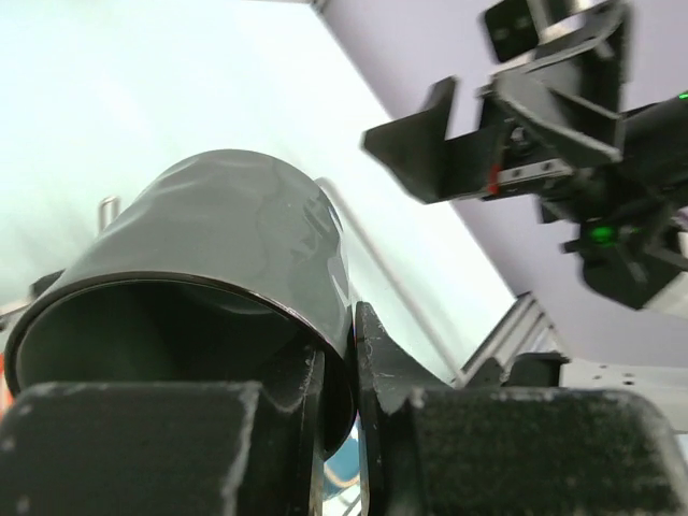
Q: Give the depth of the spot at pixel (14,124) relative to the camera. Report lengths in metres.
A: That's 0.413 m.
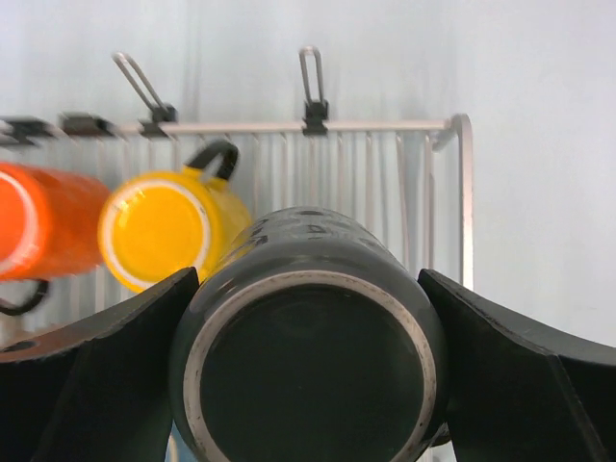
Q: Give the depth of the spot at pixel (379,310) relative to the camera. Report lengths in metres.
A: That's 0.097 m.
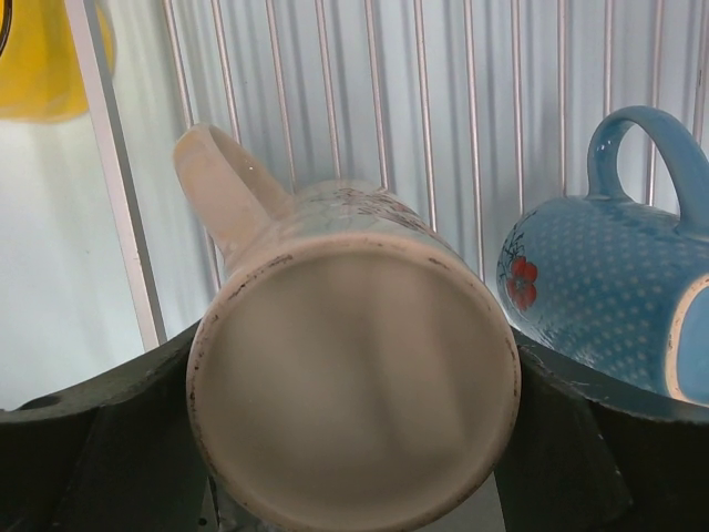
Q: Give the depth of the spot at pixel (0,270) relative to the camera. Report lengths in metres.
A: That's 0.264 m.
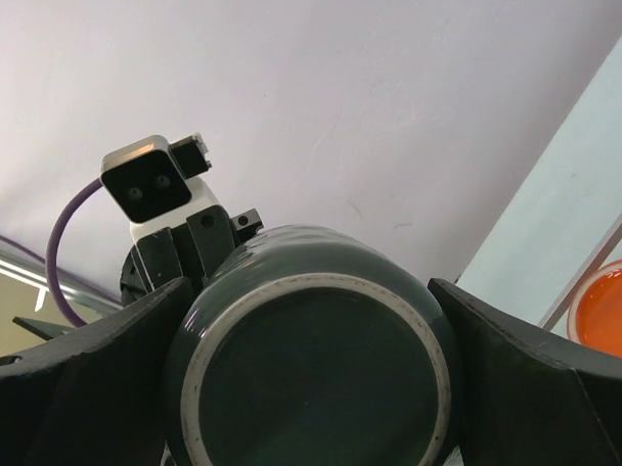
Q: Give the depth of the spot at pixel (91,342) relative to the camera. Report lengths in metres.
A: That's 0.084 m.
